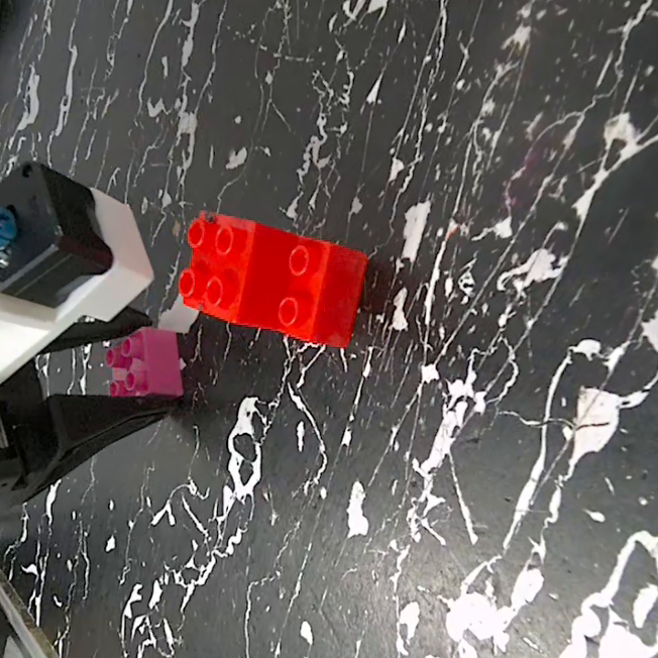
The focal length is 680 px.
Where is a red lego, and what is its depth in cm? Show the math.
Pixel: (281, 282)
Endpoints: (191, 259), (357, 302)
Size in pixels = √((357 - 191)² + (302 - 259)²) = 171 px
Real size ≈ 5.9 cm
Distance = focal length · real size / size in pixels = 680 · 5.9 / 171 = 23.5 cm
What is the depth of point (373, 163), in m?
0.26
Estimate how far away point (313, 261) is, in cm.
22.4
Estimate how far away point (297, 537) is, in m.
0.28
